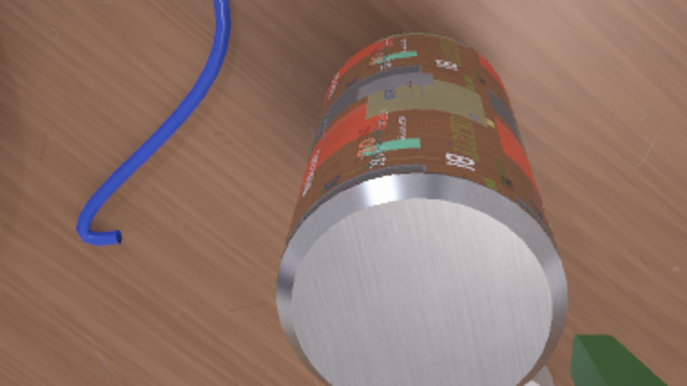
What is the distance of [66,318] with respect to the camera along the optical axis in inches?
13.79

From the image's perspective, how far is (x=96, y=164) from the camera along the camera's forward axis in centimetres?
31.7

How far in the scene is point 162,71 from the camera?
298 mm

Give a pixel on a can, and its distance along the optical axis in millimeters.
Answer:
(421, 238), 182 millimeters

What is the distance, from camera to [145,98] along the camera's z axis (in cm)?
30.3

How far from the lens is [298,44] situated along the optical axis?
0.952 feet

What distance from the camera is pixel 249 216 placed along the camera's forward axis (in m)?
0.32

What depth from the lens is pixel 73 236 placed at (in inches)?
13.08

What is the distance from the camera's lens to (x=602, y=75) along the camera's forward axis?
0.29m
